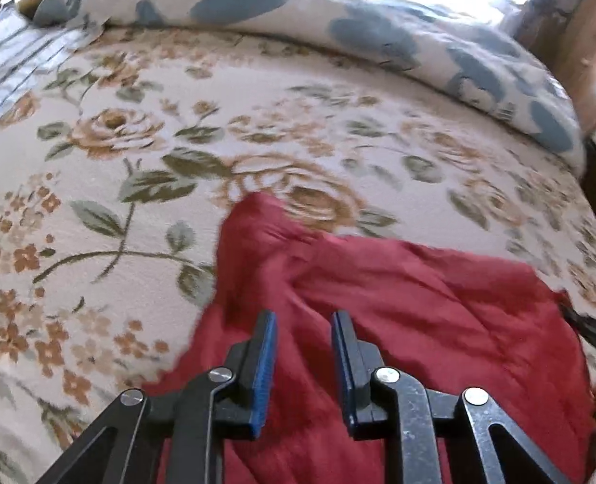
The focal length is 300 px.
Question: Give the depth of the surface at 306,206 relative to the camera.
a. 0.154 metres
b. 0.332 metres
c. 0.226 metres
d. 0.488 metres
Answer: b

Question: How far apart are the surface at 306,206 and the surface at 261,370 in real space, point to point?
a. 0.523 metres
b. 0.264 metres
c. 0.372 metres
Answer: b

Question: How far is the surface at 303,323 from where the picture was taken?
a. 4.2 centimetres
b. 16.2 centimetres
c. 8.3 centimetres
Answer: b

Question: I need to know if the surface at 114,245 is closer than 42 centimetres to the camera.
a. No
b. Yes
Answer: b

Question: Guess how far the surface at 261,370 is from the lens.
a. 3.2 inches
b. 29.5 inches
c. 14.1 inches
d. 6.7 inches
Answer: a

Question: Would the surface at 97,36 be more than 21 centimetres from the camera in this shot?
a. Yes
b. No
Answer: a

